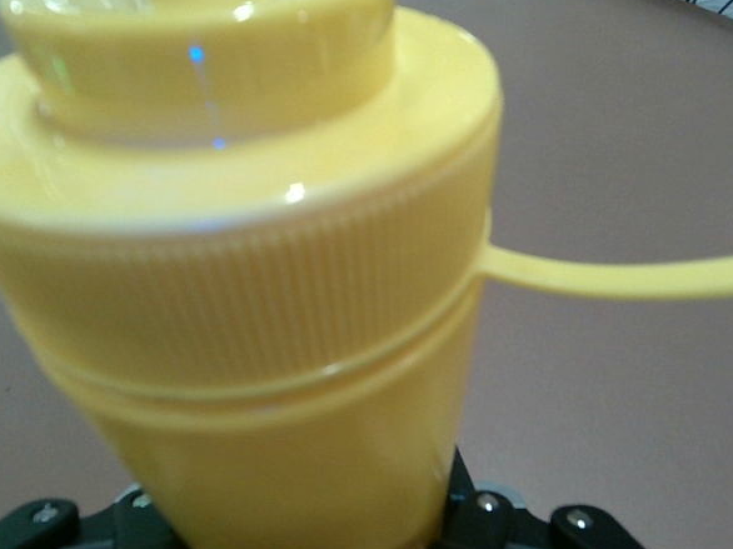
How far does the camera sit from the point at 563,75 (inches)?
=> approximately 15.6 inches
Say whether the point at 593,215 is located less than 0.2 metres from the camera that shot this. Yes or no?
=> no
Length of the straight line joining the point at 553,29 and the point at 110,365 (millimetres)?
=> approximately 518 millimetres
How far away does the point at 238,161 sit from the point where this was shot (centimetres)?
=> approximately 7.1 centimetres
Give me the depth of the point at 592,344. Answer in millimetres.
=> approximately 213 millimetres
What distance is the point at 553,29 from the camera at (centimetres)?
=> approximately 46.7 centimetres
